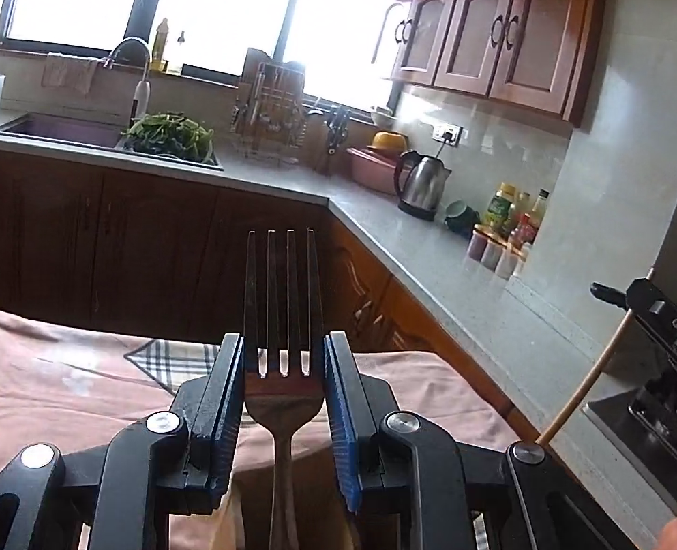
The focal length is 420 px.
Operator: Estimate depth: point (x=312, y=172).
a) 2.7 feet
b) 5.4 feet
Robot: b
Operator: Given 4.1 feet, is point (x=618, y=90) nearer the camera than that?
a) No
b) Yes
Robot: b
Operator: Report the depth value at point (x=502, y=330).
a) 1.4 feet
b) 2.6 feet
Robot: b
Operator: Is distance camera to point (x=602, y=325) smaller than 1.2 feet?
a) Yes
b) No
Robot: b
Operator: How far off is point (x=400, y=223) from whoever took this picture?
a) 6.4 feet
b) 9.4 feet
c) 4.3 feet
d) 2.9 feet
Robot: c
Operator: Which would the camera see as farther away: point (x=350, y=207) or point (x=267, y=26)?
a) point (x=350, y=207)
b) point (x=267, y=26)
Robot: b
Operator: How far apart are point (x=350, y=207) and point (x=400, y=223) in real space, point to point?
a) 1.9 feet
b) 0.6 feet
c) 1.0 feet
d) 3.5 feet
Robot: b
